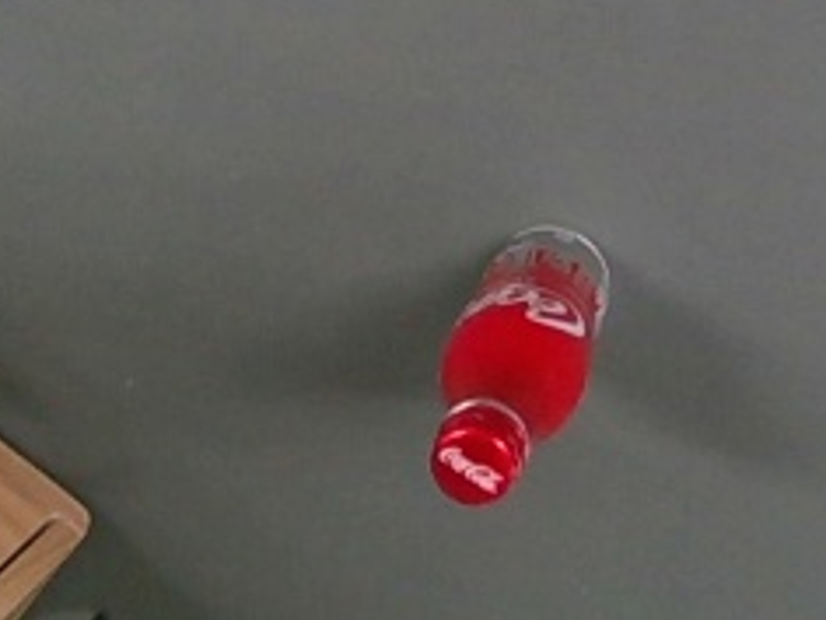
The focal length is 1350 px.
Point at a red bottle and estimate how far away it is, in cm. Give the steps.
Location: (519, 348)
Endpoints: (451, 334), (579, 398)
Apparent span = sqrt((579 - 451)^2 + (398 - 334)^2) = 143 px
True span ≈ 5.1 cm
Distance from the camera = focal length * true span / apparent span = 1350 * 5.1 / 143 = 48.1 cm
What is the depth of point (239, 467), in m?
0.628
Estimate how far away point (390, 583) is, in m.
0.635
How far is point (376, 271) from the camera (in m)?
0.601
